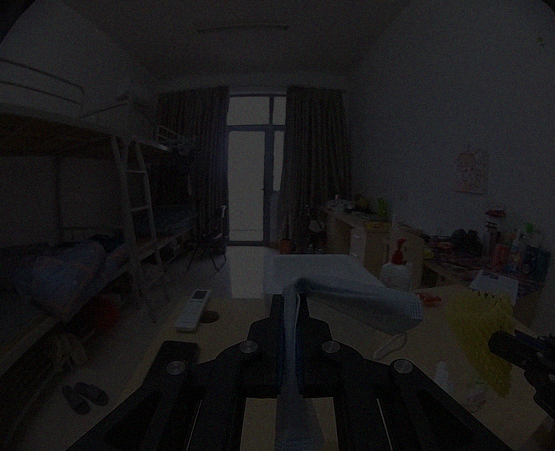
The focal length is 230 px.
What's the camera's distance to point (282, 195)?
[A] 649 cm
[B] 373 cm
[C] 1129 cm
B
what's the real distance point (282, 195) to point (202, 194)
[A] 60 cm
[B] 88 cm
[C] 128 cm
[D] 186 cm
C
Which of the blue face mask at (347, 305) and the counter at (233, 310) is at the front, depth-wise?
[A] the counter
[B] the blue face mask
B
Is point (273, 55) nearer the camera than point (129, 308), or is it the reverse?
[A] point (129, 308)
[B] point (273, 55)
A
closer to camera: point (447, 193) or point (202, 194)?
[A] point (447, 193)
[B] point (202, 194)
A
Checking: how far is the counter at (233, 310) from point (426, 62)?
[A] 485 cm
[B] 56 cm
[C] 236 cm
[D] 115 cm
C
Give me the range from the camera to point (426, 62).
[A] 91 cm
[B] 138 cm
B
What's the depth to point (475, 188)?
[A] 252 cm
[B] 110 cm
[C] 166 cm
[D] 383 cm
B
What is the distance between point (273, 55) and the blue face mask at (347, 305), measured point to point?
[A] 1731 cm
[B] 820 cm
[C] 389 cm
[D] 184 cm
C
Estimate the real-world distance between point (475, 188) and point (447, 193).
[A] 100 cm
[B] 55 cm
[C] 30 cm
C
